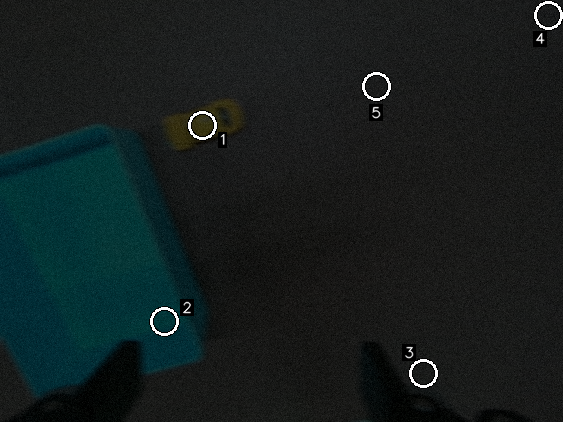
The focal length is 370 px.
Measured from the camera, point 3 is sixty-two centimetres away.
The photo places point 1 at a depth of forty-seven centimetres.
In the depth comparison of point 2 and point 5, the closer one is point 5.
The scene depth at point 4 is forty-eight centimetres.
